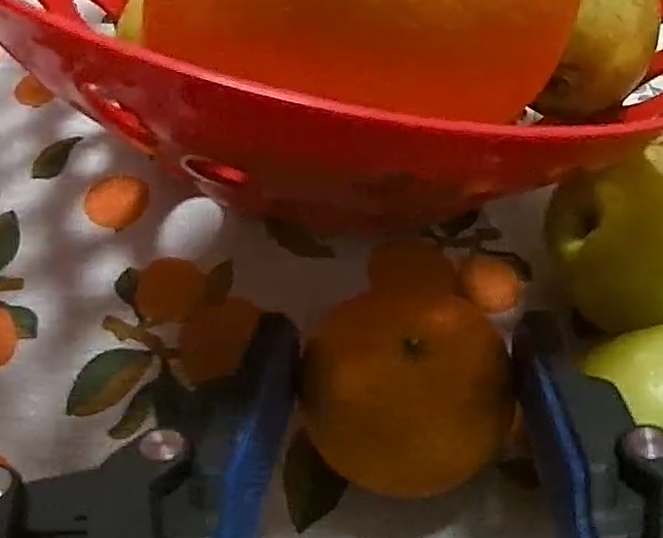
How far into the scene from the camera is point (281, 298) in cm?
16.0

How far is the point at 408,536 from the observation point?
0.415 ft

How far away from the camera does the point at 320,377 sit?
116 mm

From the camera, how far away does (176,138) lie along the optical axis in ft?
0.297

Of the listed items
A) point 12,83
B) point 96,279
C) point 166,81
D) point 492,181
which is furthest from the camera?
point 12,83

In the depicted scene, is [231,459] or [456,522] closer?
[231,459]

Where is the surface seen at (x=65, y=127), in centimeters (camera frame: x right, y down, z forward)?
(-9.2, -4.5, 18.7)

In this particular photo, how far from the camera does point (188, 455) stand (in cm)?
8.4

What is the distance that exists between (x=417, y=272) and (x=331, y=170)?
0.087 meters

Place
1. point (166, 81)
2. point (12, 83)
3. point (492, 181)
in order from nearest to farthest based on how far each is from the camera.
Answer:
point (166, 81) → point (492, 181) → point (12, 83)

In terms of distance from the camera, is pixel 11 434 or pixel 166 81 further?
pixel 11 434

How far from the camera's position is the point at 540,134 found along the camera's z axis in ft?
0.235

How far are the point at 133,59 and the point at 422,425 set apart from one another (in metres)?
0.079

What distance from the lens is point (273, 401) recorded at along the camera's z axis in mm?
105

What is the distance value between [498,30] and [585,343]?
105 millimetres

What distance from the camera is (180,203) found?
0.572 feet

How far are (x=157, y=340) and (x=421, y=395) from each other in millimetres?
73

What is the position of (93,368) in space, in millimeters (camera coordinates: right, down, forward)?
(-60, 27, 142)

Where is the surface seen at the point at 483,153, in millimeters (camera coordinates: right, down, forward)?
(20, -15, 76)

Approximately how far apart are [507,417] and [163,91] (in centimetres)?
8.9

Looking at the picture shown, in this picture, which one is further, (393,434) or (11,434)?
(11,434)

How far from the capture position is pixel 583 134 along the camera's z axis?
0.073 metres
